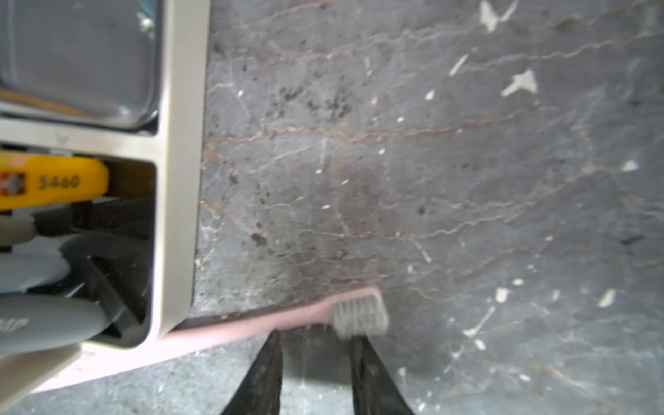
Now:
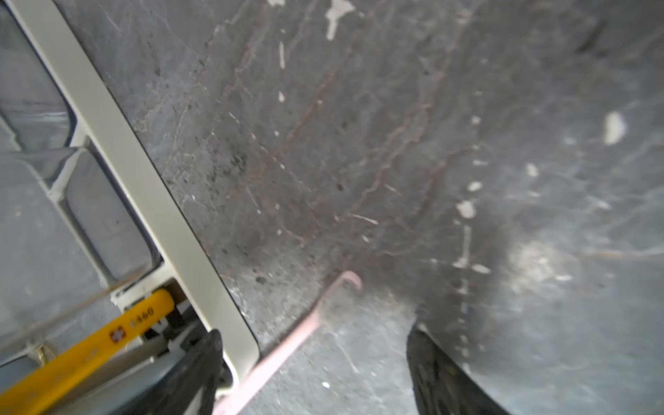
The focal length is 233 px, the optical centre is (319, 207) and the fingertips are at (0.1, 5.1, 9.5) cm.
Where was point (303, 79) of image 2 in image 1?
[460, 100]
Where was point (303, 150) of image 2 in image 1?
[414, 155]
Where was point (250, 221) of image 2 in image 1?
[298, 173]
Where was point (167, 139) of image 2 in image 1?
[260, 7]
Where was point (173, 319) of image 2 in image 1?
[81, 212]
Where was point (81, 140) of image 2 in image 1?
out of view
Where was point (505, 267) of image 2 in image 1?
[495, 351]
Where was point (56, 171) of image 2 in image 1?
out of view
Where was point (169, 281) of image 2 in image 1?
[134, 162]
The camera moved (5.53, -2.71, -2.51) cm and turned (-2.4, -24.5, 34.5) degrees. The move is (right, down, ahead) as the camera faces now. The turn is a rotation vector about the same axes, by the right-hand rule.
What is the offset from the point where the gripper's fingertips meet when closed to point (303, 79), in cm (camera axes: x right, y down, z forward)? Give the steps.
Same point in image 1: (460, 100)
Lens distortion: small
With the camera's turn undone = (460, 100) rotated by (2.4, 24.5, -34.5) degrees = (506, -79)
Shift in x = 506 - 303 = 203 px
Pixels from centre = 506 - 319 = 187 px
Depth = (focal length · move right - pixels from centre · move ahead) / shift = (233 · 5.53 - 187 · (-2.51)) / 203 = (1288.49 - (-469.37)) / 203 = 1757.86 / 203 = 8.7 cm
Right of the camera ≈ -0.6 cm
Down from the camera ≈ -4.5 cm
Offset = (right, down, depth) - fingertips = (-0.6, -4.5, 8.7) - (0.1, 5.1, 9.5) = (-0.7, -9.6, -0.8) cm
Would closing now pinch that exact spot? no
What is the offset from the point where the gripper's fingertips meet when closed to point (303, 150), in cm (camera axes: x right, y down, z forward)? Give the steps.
Same point in image 1: (414, 155)
Lens distortion: small
With the camera's turn undone = (414, 155) rotated by (2.4, 24.5, -34.5) degrees = (488, 35)
Shift in x = 488 - 303 = 185 px
Pixels from centre = 488 - 319 = 169 px
Depth = (focal length · move right - pixels from centre · move ahead) / shift = (233 · 5.53 - 169 · (-2.51)) / 185 = (1288.49 - (-424.19)) / 185 = 1712.68 / 185 = 9.3 cm
Right of the camera ≈ -0.6 cm
Down from the camera ≈ -2.1 cm
Offset = (right, down, depth) - fingertips = (-0.6, -2.1, 9.3) - (0.1, 5.1, 9.5) = (-0.7, -7.2, -0.2) cm
Would closing now pinch that exact spot? no
